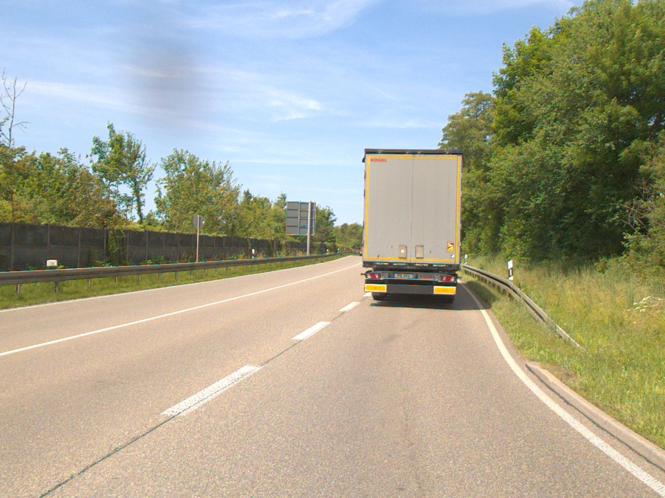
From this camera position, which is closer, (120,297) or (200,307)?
(200,307)

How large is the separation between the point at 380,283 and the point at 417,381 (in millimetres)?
10972

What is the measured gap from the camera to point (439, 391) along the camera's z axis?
27.6 feet

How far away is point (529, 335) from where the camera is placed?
13161mm

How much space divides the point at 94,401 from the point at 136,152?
4460 cm

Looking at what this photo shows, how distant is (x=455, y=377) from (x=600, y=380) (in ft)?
5.59

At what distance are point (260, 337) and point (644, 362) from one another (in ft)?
19.2

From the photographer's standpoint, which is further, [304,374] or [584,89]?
[584,89]

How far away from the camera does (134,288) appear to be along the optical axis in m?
25.1

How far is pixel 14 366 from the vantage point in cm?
943

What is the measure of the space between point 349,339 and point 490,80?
28.7 m

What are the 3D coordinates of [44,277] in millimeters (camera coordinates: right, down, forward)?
(-7717, 735, 19955)

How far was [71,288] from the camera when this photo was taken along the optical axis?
21.9m

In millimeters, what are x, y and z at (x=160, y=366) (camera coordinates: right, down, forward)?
(-2184, 1425, 9489)

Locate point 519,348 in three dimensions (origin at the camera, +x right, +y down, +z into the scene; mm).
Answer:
(3011, 1537, 12270)

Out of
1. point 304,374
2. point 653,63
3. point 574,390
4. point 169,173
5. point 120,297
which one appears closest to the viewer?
point 574,390

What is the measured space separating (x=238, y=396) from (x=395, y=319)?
9342mm

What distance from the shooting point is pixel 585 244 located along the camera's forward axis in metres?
36.1

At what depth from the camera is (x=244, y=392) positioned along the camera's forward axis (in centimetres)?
780

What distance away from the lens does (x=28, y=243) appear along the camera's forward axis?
21750mm

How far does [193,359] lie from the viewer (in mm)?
10312

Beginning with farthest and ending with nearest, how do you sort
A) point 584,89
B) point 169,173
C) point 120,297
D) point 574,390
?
point 169,173
point 584,89
point 120,297
point 574,390

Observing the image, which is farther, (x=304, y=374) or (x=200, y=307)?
(x=200, y=307)
